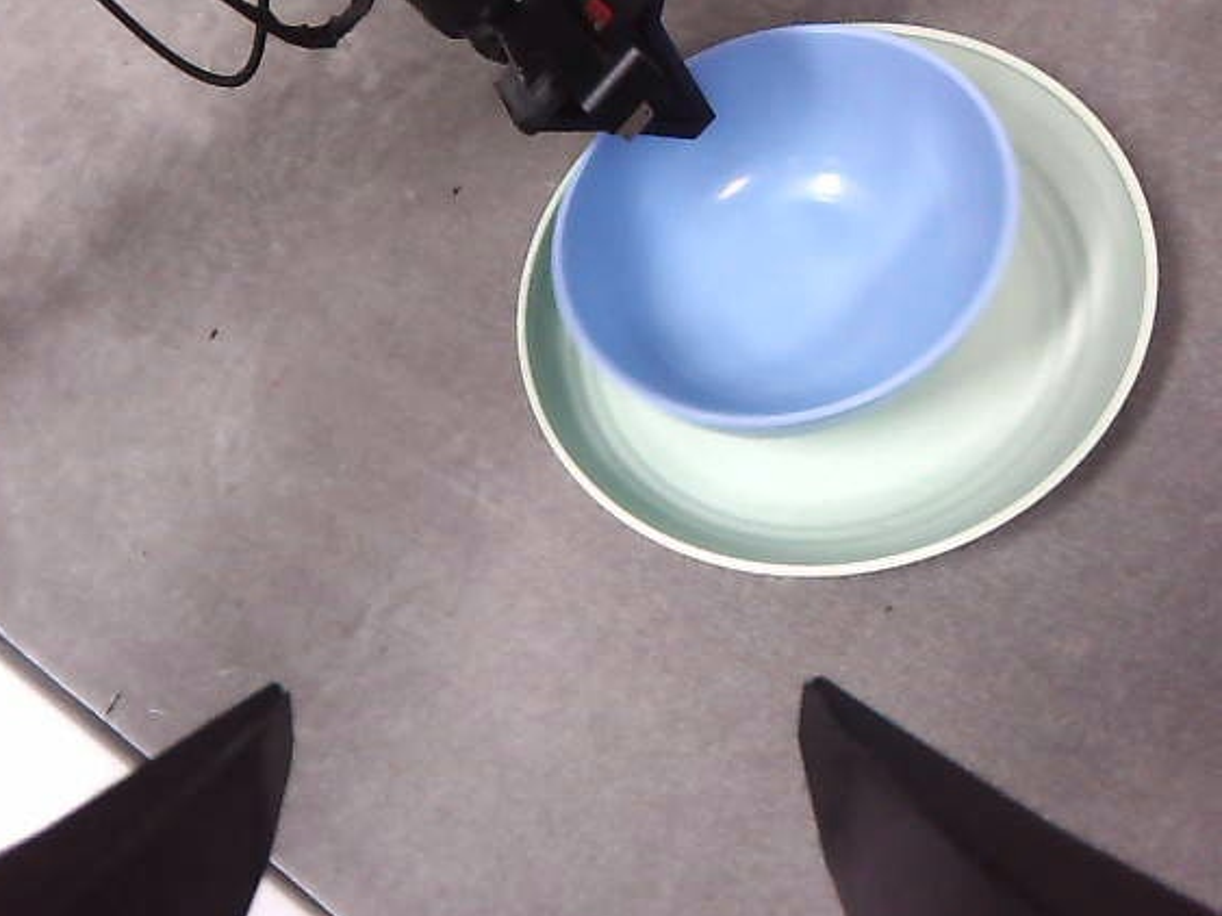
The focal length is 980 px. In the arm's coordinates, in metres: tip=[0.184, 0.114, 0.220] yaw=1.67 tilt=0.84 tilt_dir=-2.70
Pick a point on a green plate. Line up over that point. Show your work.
Green plate: at (919, 482)
Where the gripper would land: (772, 827)
Gap right in the image ≈ 0.055 m
Gap up in the image ≈ 0.103 m
Image right, in the arm's axes = (cos(yaw), sin(yaw)) = (cos(1.67), sin(1.67)) = (-0.099, 0.995)
Image up, in the arm's axes = (-sin(yaw), cos(yaw)) = (-0.995, -0.099)
Move = gap right × image right + gap up × image up = 0.055 × (-0.099, 0.995) + 0.103 × (-0.995, -0.099) = (-0.108, 0.045) m
Goal = tip + move = (0.184, 0.114) + (-0.108, 0.045) = (0.076, 0.159) m
Distance to move = √((-0.108)² + 0.045²) = 0.117 m
Lined up before the move (within 0.02 m)? 0.117 ≥ 0.02, so no
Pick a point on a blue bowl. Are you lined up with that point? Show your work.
Blue bowl: at (786, 222)
Where the gripper would land: (772, 827)
Gap right in the image ≈ 0.023 m
Gap up in the image ≈ 0.210 m
Image right, in the arm's axes = (cos(yaw), sin(yaw)) = (cos(1.67), sin(1.67)) = (-0.099, 0.995)
Image up, in the arm's axes = (-sin(yaw), cos(yaw)) = (-0.995, -0.099)
Move = gap right × image right + gap up × image up = 0.023 × (-0.099, 0.995) + 0.210 × (-0.995, -0.099) = (-0.211, 0.002) m
Goal = tip + move = (0.184, 0.114) + (-0.211, 0.002) = (-0.027, 0.116) m
Distance to move = √((-0.211)² + 0.002²) = 0.211 m
Lined up (within 0.02 m)? 0.211 ≥ 0.02, so no
